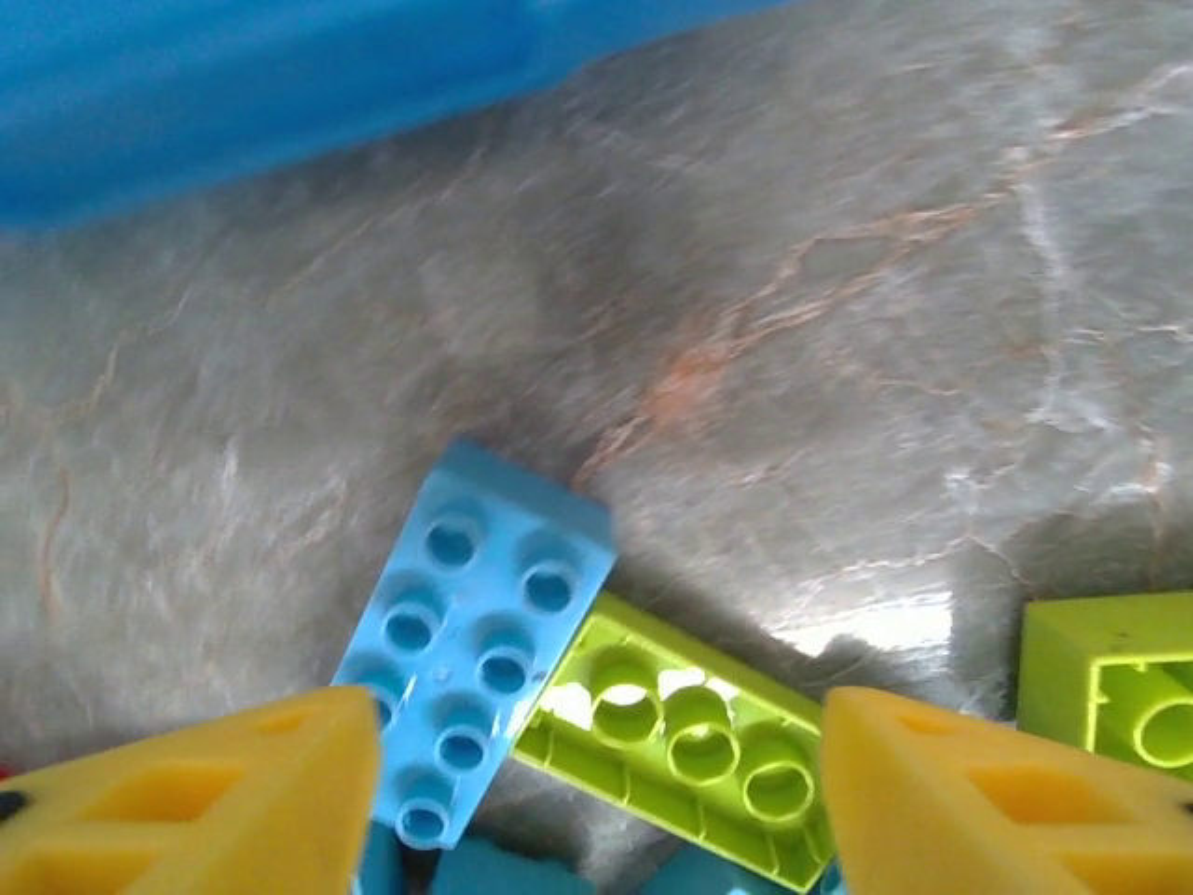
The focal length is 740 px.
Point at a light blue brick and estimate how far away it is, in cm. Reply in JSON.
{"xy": [478, 634], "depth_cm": 11.7}
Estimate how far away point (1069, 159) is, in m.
0.11
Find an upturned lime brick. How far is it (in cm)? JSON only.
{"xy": [690, 737], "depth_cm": 13.5}
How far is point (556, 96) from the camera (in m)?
0.11
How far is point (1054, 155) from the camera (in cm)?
11.4
